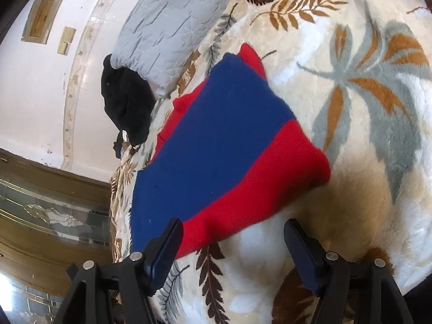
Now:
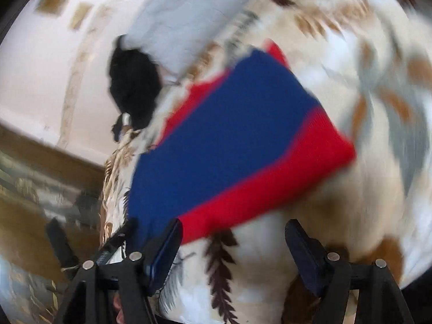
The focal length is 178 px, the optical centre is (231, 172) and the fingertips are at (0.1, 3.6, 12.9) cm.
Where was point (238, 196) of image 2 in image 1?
[228, 206]
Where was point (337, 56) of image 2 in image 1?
[311, 49]
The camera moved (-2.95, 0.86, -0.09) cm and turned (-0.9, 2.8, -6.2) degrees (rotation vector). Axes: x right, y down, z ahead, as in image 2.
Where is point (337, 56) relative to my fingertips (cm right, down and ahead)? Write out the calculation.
Match in image 1: (311, 49)
Lens distortion: too large to triangulate
Depth by eye ≈ 14.3 cm
Right of the camera ≈ 12.0 cm
Down from the camera ≈ -13.0 cm
From the fingertips = (right, down, depth) - fingertips = (12.0, -13.0, 14.3) - (0.1, 3.6, 12.9) = (11.9, -16.6, 1.4) cm
Would the fingertips close on that exact spot? no
